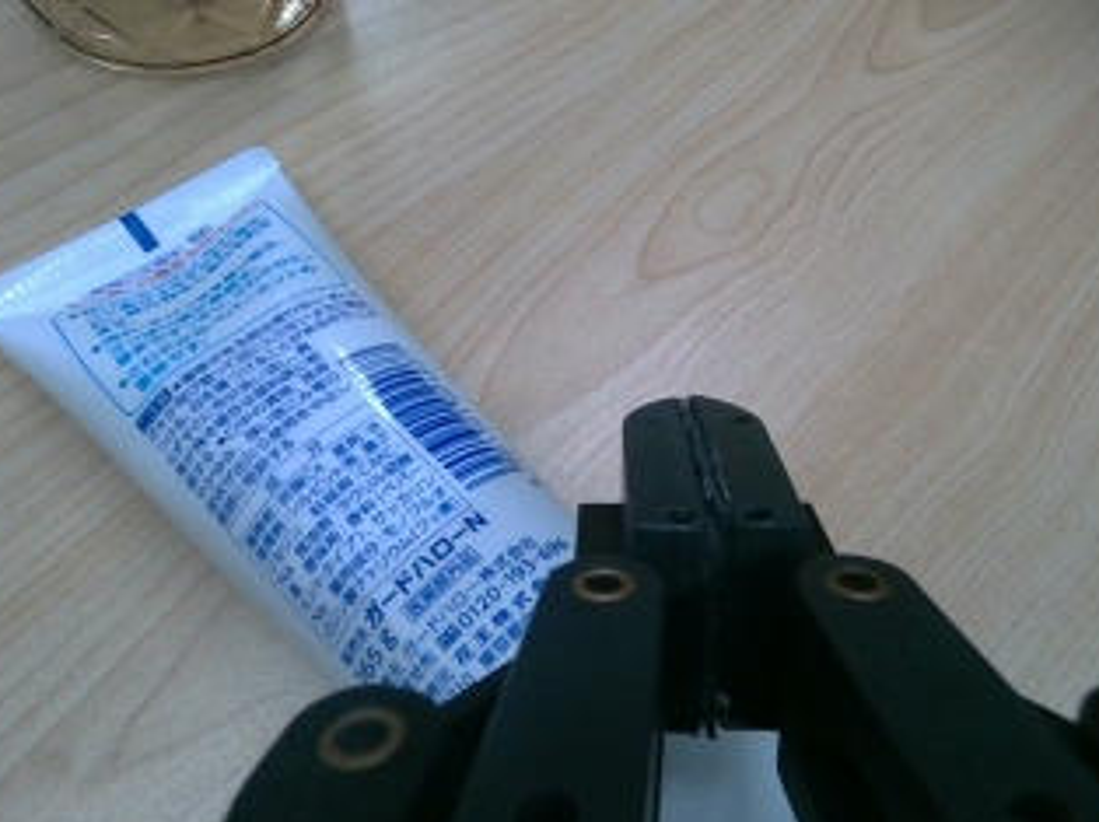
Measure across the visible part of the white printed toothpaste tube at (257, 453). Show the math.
Real span ≈ 4.4 cm
Edges: (185, 529), (389, 317)
Span in pixels = sqrt((389 - 185)^2 + (529 - 317)^2) = 294 px
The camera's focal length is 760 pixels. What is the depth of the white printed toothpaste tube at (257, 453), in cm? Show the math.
Distance = focal length * real span / span in pixels = 760 * 4.4 / 294 = 11.4 cm
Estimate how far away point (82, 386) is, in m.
0.120
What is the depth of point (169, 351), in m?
0.120
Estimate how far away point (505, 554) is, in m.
0.101
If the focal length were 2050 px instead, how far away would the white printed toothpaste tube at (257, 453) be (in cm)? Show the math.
Distance = focal length * real span / span in pixels = 2050 * 4.4 / 294 = 30.7 cm
